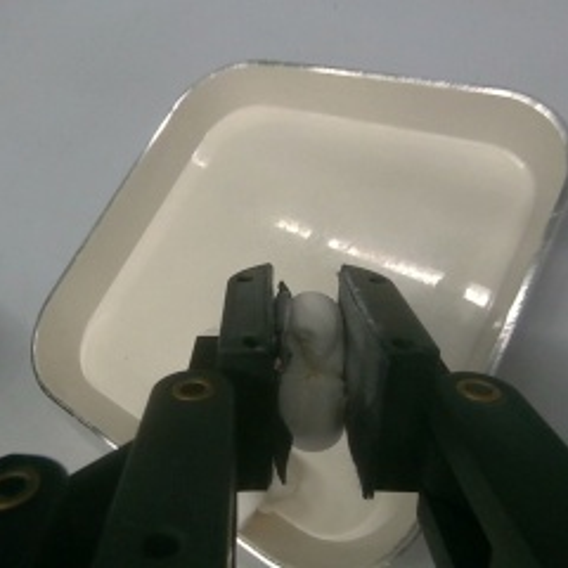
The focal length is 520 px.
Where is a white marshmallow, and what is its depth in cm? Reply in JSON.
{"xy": [311, 382], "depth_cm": 9.3}
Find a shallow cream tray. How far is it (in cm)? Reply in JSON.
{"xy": [370, 178], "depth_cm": 18.3}
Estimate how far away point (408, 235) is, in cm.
16.8
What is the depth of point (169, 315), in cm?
19.2
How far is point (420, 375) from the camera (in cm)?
7.6
